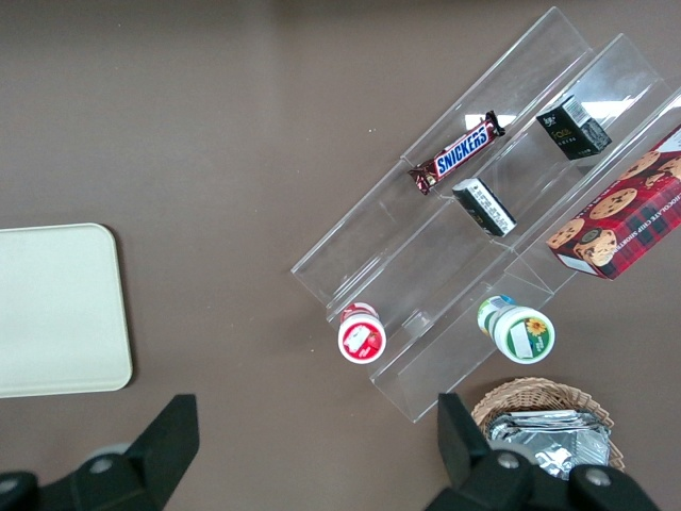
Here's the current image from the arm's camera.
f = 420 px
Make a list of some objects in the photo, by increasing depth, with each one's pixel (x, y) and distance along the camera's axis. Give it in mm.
- white green-labeled container: [524, 334]; 383 mm
- white red-labeled container: [362, 334]; 434 mm
- small black box: [567, 122]; 456 mm
- chocolate candy bar: [474, 195]; 462 mm
- chocolate candy bar: [430, 172]; 522 mm
- clear plastic tray: [435, 341]; 585 mm
- round wicker basket: [521, 394]; 618 mm
- clear plastic tray: [339, 254]; 621 mm

